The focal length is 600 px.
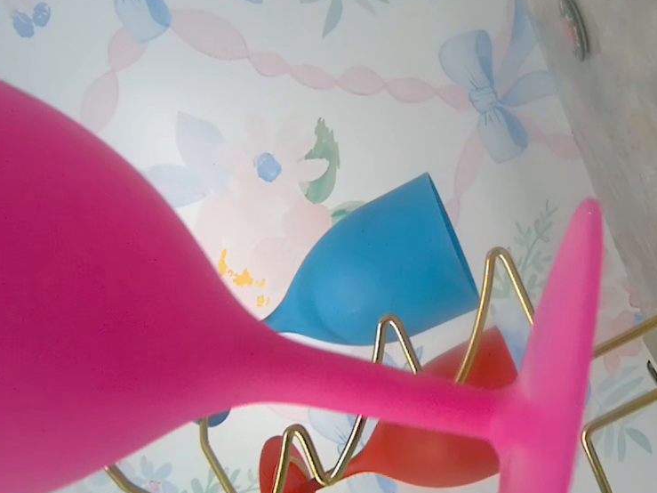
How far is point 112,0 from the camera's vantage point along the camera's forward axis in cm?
72.6

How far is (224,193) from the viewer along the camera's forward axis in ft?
2.40

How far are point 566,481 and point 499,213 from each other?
0.62m

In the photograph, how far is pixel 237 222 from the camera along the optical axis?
735 millimetres

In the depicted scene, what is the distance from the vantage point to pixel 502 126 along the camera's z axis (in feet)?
2.12

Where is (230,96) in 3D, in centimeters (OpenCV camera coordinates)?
(-9.8, -15.7, 71.4)

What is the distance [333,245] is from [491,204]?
363 mm

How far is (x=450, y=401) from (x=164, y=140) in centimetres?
67.8

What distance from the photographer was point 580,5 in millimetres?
399

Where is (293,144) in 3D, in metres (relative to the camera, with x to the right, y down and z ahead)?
(-0.031, -0.108, 0.706)

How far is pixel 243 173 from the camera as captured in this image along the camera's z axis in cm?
72.4

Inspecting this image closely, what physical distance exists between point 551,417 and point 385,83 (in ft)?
2.06

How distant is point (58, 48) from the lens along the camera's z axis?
29.42 inches

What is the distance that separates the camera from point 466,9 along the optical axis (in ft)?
2.08

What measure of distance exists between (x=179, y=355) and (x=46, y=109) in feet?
0.14

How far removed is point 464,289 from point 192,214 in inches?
18.81

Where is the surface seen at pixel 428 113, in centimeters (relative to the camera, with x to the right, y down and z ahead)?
(11.4, -13.9, 66.4)

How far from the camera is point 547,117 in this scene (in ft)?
2.07
